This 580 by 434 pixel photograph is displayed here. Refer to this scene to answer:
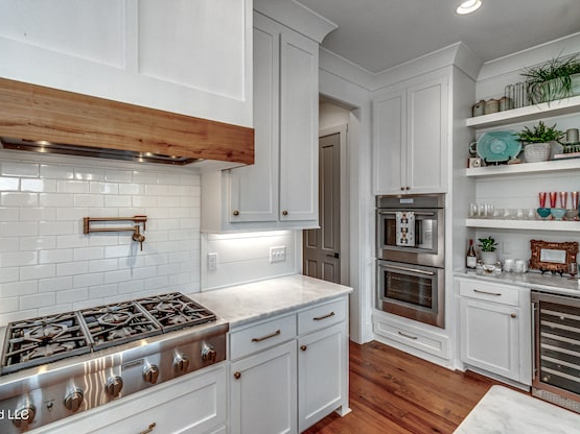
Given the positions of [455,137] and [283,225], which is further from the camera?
[455,137]

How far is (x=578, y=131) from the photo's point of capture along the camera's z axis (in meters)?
2.66

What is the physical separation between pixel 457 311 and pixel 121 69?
123 inches

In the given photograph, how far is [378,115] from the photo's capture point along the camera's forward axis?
337cm

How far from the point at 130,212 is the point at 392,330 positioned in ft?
9.37

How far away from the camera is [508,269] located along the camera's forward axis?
9.52 feet

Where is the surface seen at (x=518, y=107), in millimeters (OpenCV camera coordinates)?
(2104, -1008, 2937)

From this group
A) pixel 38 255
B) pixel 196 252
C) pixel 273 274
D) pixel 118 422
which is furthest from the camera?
pixel 273 274

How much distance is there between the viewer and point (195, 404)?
4.61 ft

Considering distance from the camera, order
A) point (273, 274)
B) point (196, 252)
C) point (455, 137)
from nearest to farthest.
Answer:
point (196, 252) < point (273, 274) < point (455, 137)

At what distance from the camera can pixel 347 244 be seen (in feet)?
11.3

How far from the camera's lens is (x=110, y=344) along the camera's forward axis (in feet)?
3.87

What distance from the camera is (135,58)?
125cm

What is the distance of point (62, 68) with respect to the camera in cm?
109

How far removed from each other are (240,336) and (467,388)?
2.13 m

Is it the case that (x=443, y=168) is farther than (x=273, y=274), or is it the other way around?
(x=443, y=168)

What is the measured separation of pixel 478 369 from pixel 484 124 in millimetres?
2276

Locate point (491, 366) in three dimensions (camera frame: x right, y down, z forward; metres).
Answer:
(1.70, 1.27, 2.68)

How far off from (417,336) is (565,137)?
2.19m

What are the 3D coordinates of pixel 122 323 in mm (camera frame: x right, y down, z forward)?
(-771, 493, 1369)

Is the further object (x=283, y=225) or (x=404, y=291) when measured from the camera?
(x=404, y=291)

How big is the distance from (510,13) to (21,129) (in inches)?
122

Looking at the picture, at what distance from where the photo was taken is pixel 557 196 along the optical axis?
2730 mm
